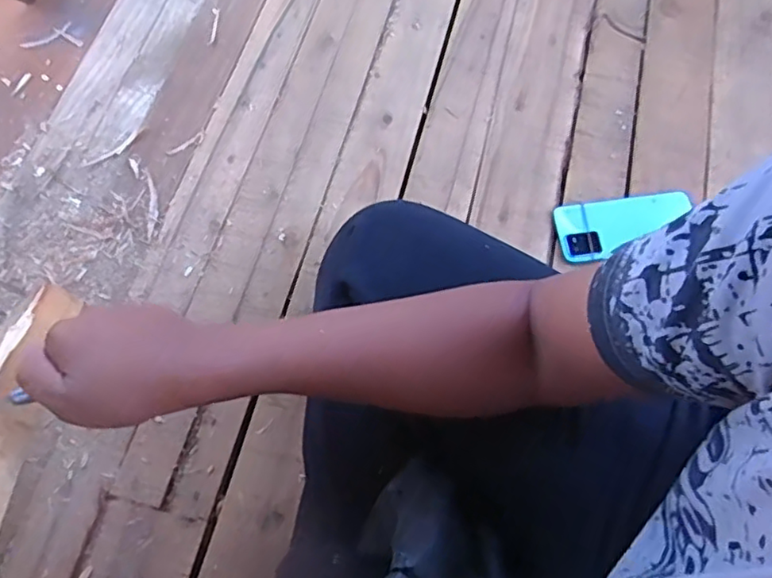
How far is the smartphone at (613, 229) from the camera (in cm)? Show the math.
Edge pixels: (554, 229), (692, 206)
True size parallel to the image plane ≈ 16.2 cm
Apparent size = √((692 − 554)² + (229 − 206)²) = 140 px
Focal length ≈ 620 px
Depth = focal length × true size / apparent size = 620 × 16.2 / 140 = 71.7 cm
